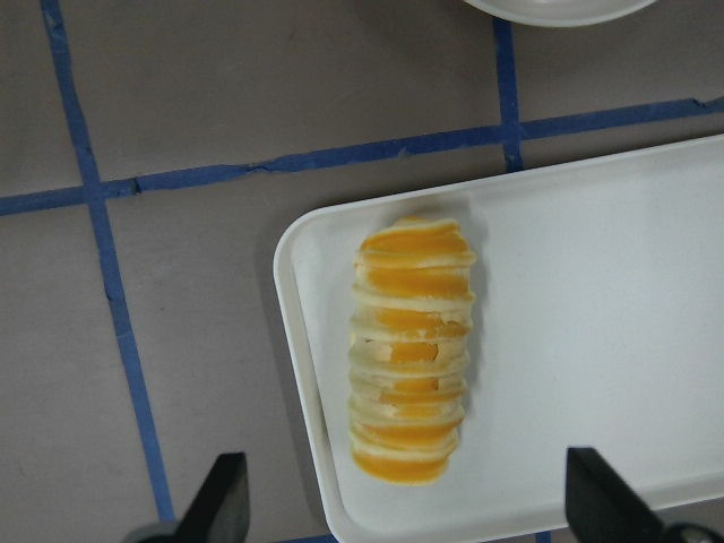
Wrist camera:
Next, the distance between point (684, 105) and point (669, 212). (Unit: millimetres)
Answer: Approx. 60 mm
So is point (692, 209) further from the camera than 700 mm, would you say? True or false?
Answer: False
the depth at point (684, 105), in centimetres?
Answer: Approx. 29.5 cm
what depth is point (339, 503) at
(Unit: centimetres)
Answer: Approx. 33.2 cm
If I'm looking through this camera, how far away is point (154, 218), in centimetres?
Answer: Approx. 30.0 cm
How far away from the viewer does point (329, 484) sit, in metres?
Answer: Approx. 0.326 m
